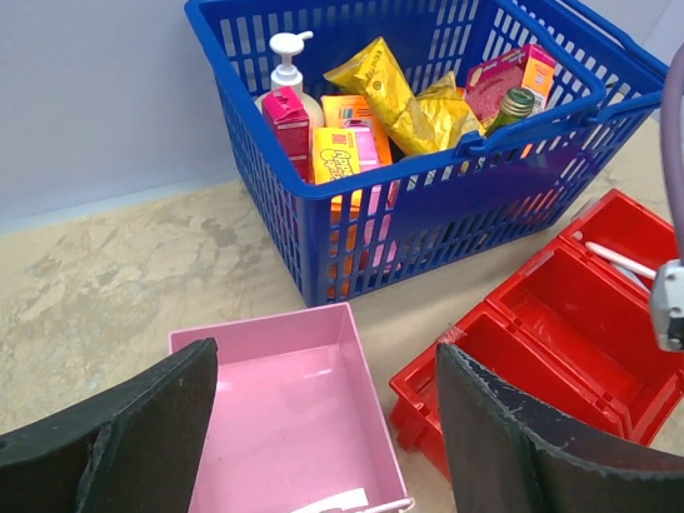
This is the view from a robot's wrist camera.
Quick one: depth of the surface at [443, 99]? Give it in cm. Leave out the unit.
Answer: 57.1
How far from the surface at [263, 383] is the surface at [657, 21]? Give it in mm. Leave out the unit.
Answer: 833
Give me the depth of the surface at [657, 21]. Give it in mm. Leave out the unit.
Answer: 779
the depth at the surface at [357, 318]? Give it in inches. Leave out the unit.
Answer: 19.4
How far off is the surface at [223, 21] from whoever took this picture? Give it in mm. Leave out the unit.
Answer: 483
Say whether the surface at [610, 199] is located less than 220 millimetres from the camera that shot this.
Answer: No.
